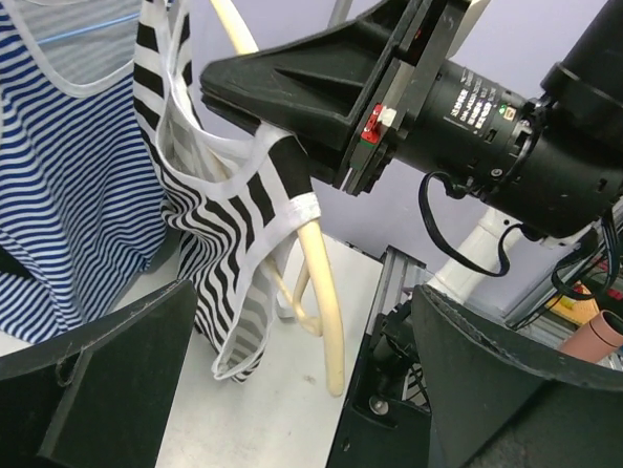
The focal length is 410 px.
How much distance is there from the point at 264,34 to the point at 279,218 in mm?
632

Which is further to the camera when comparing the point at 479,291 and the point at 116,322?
the point at 479,291

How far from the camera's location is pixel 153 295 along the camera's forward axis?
0.410 feet

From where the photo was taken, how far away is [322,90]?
0.667 ft

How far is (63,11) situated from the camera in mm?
368

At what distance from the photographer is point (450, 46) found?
0.20m

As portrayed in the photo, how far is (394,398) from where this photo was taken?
60.2 centimetres

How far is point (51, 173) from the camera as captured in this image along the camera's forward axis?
1.354ft

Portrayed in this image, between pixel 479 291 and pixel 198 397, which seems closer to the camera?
pixel 198 397

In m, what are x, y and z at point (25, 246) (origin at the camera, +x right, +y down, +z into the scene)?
(-0.285, 0.012, 0.410)

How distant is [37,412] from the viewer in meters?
0.07

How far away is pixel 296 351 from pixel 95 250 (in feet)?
1.02

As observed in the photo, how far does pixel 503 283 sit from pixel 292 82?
0.78m

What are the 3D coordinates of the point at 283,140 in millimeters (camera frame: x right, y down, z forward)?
(-14, -48, 212)

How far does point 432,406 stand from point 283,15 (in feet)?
2.42

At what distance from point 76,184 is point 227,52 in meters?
0.44

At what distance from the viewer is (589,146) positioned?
193 mm

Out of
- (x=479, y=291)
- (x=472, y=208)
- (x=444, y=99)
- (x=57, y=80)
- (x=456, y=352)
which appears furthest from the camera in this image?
(x=479, y=291)

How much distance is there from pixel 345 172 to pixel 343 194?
2.130 feet

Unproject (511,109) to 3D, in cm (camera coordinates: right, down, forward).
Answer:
(9.7, -6.0, 19.9)

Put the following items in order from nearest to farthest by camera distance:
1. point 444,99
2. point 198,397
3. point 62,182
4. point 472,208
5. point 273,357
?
1. point 444,99
2. point 62,182
3. point 198,397
4. point 273,357
5. point 472,208

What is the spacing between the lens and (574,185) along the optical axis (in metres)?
0.19

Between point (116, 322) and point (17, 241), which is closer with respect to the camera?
point (116, 322)
